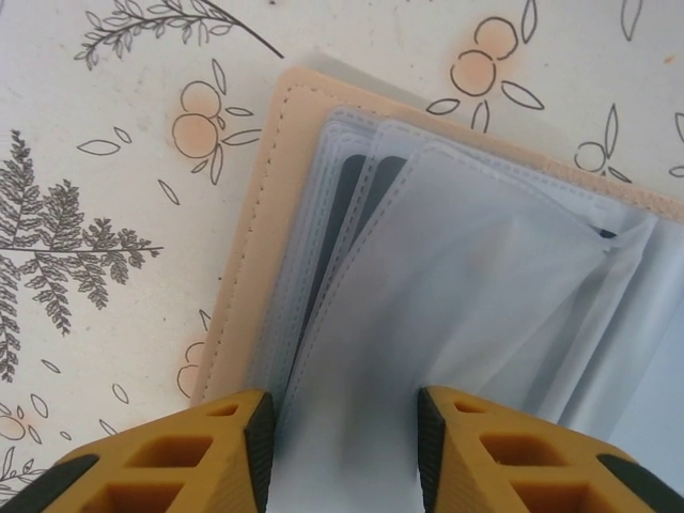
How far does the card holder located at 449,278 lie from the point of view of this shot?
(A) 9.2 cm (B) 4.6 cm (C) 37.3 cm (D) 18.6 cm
(A)
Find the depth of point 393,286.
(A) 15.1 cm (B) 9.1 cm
(B)
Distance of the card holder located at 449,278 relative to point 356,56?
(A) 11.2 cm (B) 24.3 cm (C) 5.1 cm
(C)
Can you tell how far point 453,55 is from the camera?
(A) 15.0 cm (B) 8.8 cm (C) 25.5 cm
(B)
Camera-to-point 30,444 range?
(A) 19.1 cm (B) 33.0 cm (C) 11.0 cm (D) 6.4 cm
(C)
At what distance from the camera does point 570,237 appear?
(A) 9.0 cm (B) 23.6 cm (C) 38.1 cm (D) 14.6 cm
(A)
